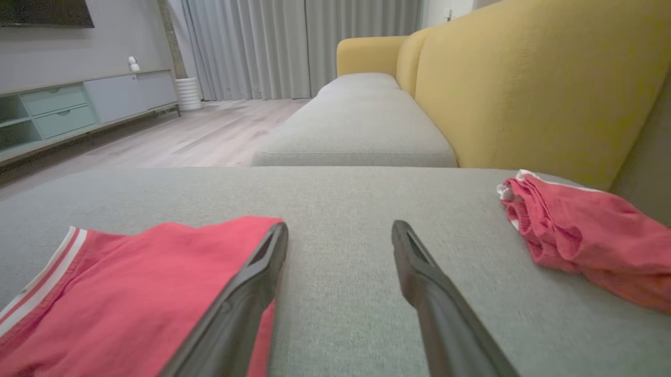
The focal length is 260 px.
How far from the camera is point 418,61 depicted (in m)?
1.517

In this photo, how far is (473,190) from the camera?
36.8 centimetres

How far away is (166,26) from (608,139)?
13.260ft

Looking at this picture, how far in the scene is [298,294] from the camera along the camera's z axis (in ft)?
0.727

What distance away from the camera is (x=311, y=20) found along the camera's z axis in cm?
327.2

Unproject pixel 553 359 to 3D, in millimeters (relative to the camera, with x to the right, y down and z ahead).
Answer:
(152, 105, 173)

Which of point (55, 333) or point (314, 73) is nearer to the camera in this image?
point (55, 333)

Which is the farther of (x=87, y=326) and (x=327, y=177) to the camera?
(x=327, y=177)

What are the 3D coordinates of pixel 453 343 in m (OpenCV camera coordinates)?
(0.028, 0.032, 0.061)

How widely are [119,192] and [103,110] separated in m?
2.383

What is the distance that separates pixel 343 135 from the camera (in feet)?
2.353

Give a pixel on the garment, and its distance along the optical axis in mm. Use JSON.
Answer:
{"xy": [131, 293], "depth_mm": 184}

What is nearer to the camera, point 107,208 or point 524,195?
point 524,195

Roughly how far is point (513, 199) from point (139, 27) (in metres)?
3.807

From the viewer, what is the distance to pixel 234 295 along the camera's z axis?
0.238 ft

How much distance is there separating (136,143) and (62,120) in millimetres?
467

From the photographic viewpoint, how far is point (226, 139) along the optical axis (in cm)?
203.8

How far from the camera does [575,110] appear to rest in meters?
0.485
